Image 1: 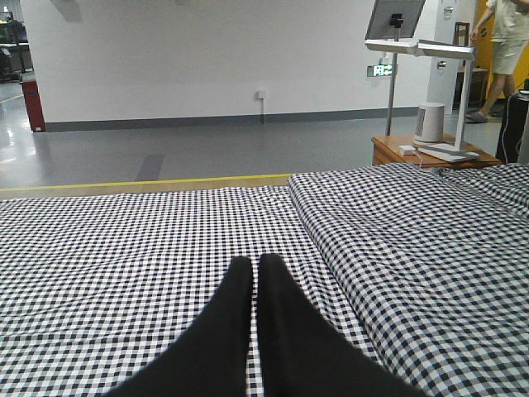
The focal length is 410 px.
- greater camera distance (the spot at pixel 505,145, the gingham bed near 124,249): spot at pixel 505,145
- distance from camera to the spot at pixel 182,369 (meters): 0.07
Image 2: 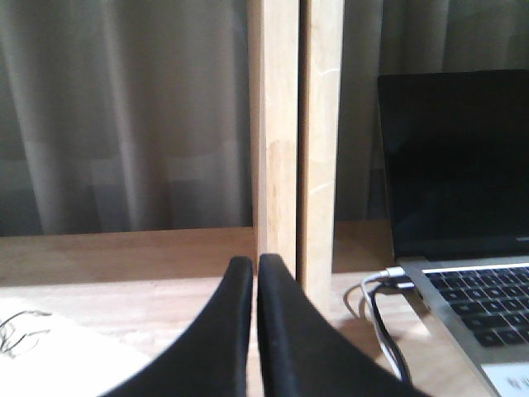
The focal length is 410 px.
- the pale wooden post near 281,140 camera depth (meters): 0.23
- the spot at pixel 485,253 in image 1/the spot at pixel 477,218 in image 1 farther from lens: spot at pixel 477,218 in image 1
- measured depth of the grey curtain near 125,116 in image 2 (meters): 0.59
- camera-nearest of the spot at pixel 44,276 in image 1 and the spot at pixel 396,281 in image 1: spot at pixel 396,281 in image 1
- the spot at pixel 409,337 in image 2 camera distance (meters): 0.37
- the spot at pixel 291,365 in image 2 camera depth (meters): 0.07
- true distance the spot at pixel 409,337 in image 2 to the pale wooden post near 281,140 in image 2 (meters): 0.24
